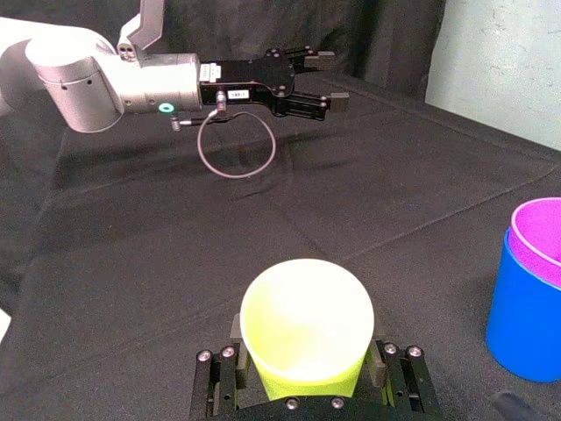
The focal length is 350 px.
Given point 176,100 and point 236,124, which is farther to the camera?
point 236,124

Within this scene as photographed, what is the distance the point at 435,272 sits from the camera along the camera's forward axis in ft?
0.91

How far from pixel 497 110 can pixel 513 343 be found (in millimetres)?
730

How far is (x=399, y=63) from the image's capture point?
2.619ft

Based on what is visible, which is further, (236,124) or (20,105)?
(236,124)

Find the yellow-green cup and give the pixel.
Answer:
[303,331]

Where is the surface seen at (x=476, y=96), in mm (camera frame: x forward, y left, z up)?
(799, -449, 278)

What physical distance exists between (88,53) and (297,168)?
0.25 m

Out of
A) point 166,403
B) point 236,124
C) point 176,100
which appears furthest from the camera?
point 236,124

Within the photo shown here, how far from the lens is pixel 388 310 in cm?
25.2

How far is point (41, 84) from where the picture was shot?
35.9 centimetres

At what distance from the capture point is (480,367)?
0.21 metres

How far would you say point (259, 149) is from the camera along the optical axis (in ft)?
1.62

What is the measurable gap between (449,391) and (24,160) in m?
0.97

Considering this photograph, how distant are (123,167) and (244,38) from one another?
16.40 inches

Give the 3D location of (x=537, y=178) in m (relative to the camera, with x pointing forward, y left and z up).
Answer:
(0.377, -0.280, 0.041)

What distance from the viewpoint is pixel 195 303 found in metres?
0.27

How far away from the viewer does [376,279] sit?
0.28 m
